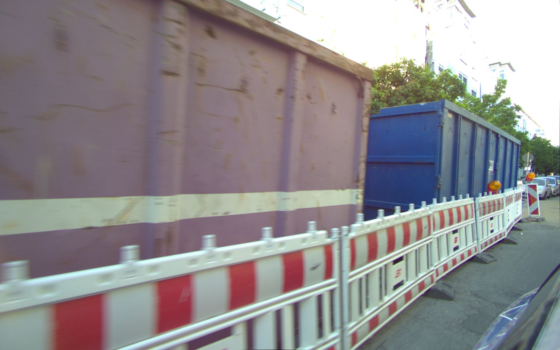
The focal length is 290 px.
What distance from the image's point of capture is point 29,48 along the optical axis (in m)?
1.29

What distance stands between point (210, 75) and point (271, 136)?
0.67 metres

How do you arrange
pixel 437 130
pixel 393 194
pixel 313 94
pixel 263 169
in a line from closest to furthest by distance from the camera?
pixel 263 169 → pixel 313 94 → pixel 437 130 → pixel 393 194

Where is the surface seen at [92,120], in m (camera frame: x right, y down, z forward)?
(-0.96, -0.26, 1.50)

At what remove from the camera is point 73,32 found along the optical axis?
1.39m

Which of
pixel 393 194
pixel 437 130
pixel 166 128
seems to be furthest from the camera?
pixel 393 194

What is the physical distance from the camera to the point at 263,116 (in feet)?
6.99

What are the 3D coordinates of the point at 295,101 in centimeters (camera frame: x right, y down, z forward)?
(15, -54, 233)

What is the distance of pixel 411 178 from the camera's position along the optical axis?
464cm

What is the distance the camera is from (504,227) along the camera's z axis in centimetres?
646

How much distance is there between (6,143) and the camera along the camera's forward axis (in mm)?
1285

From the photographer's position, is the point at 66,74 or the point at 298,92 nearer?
the point at 66,74

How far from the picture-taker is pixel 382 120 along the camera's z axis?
197 inches

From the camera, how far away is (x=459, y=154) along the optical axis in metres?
4.80

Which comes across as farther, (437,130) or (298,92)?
(437,130)

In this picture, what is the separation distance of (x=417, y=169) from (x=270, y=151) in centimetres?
323

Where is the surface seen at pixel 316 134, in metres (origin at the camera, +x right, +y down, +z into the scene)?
(0.36, -0.32, 2.57)

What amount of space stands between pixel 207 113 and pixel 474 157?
552 cm

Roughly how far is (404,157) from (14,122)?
4.70 meters

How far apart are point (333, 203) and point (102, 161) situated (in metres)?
4.74

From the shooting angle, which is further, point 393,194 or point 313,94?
point 393,194

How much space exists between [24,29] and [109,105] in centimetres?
44

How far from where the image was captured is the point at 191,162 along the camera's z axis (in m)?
1.88
